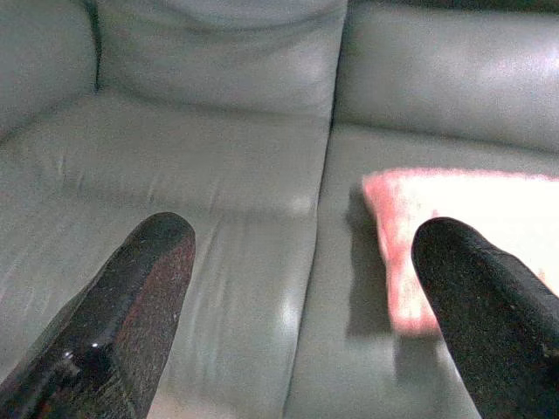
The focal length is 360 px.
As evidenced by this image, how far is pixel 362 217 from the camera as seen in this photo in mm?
521

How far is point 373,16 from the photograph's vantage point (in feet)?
2.377

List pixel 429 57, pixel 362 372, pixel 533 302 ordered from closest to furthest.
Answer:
pixel 533 302, pixel 362 372, pixel 429 57

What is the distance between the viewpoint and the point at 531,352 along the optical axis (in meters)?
0.060

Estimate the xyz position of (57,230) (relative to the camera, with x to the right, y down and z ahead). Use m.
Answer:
(-0.296, 0.026, 0.458)

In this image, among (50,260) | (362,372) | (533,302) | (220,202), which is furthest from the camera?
(220,202)

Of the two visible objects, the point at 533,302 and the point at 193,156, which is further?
the point at 193,156

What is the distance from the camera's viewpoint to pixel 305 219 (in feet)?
1.715

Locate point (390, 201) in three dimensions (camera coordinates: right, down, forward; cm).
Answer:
(13.5, -1.3, 45.7)

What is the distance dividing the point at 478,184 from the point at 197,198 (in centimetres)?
38.9

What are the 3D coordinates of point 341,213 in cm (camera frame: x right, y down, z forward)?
(8.4, 0.4, 53.4)

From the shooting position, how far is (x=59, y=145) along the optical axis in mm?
589

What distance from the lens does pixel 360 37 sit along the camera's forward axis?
0.731m

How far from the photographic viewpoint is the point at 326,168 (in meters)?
0.633

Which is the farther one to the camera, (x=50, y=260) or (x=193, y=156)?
(x=193, y=156)

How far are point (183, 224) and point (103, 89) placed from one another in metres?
0.874

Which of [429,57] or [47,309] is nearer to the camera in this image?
[47,309]

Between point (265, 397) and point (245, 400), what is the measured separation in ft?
0.074

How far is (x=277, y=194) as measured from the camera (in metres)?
0.553

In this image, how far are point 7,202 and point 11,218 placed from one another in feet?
0.120

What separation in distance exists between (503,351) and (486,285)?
0.013 meters

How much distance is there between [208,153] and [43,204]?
0.256 meters

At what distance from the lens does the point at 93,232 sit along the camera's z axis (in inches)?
18.20
